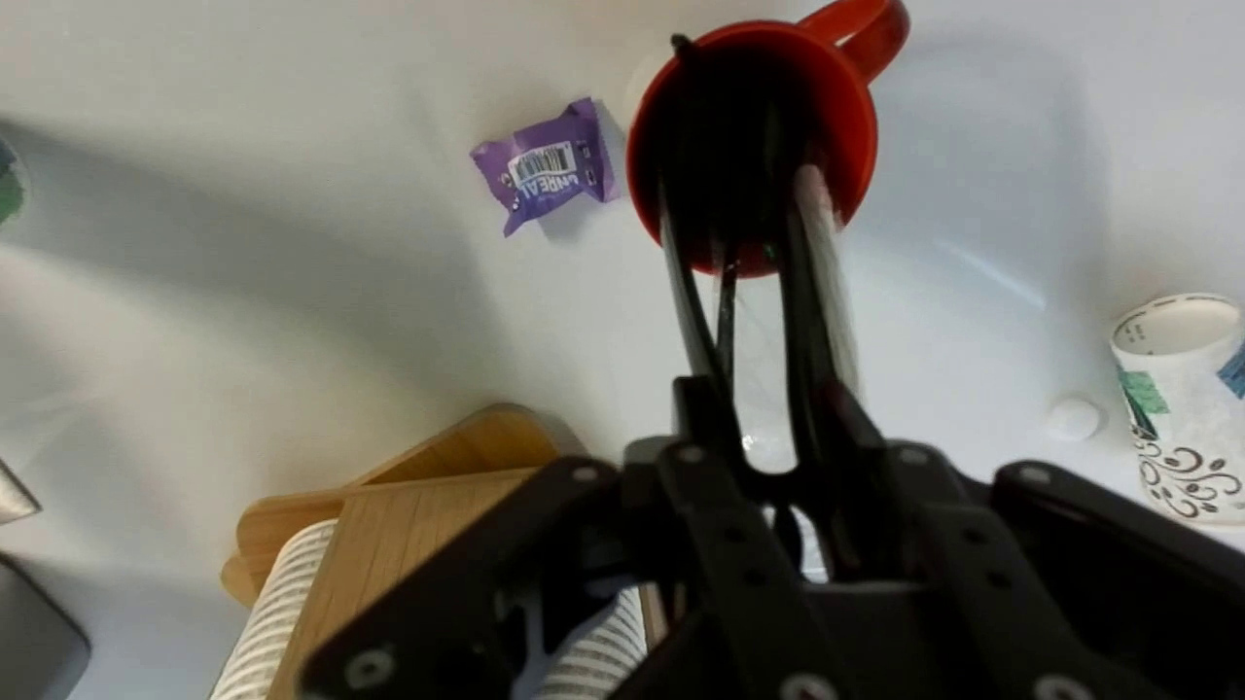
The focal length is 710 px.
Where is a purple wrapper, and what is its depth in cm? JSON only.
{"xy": [547, 163], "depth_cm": 32.6}
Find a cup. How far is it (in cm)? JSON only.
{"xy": [1178, 338], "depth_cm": 38.9}
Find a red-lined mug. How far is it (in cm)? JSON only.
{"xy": [828, 66], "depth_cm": 23.0}
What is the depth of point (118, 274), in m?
0.354
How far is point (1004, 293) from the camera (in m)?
0.402
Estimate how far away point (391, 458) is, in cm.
41.8
